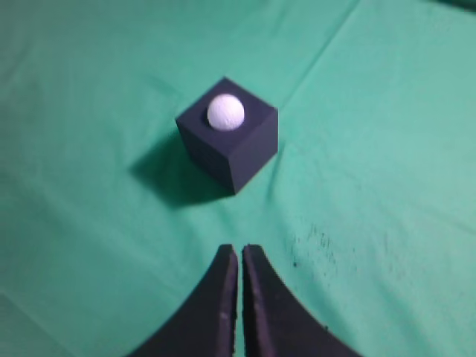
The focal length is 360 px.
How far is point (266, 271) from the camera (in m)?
0.10
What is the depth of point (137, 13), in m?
0.68
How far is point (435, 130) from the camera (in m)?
0.47
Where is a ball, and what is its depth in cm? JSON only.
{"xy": [224, 112], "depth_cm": 38.2}
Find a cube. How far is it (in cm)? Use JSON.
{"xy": [238, 153], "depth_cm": 38.6}
